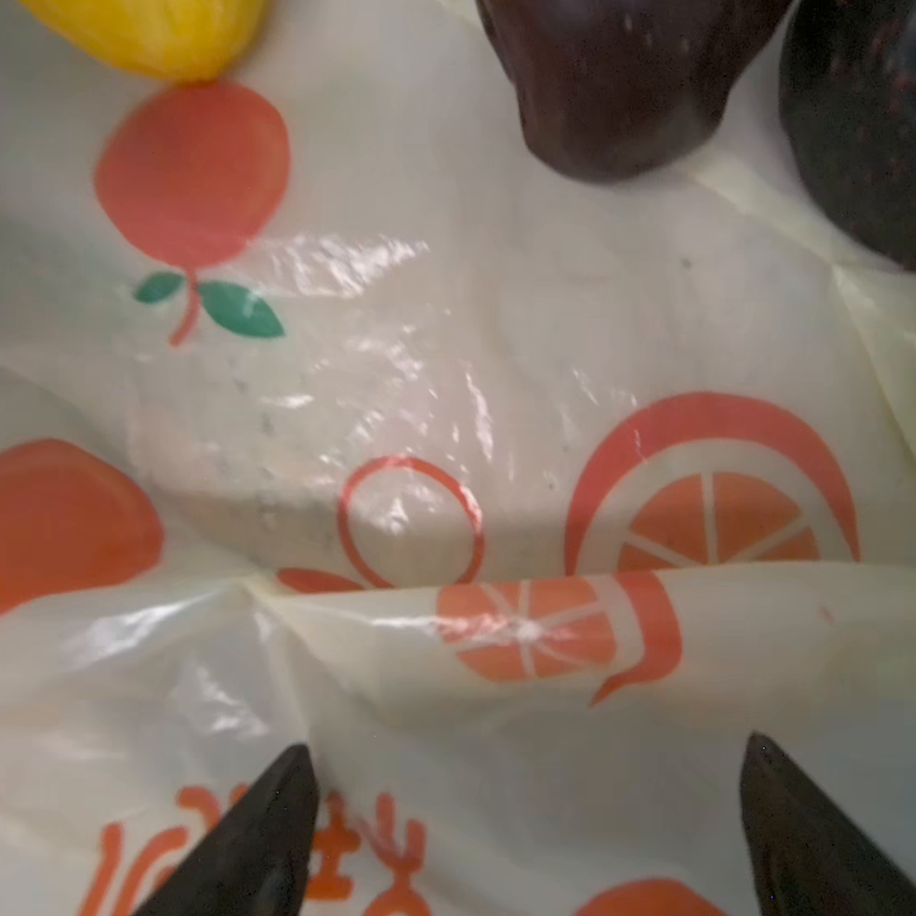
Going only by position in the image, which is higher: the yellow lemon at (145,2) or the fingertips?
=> The yellow lemon at (145,2)
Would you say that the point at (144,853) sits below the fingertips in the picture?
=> Yes
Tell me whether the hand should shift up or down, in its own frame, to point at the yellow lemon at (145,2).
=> Up
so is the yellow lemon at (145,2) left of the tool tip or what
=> Yes
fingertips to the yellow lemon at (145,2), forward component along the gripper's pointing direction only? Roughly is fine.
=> ~69 mm
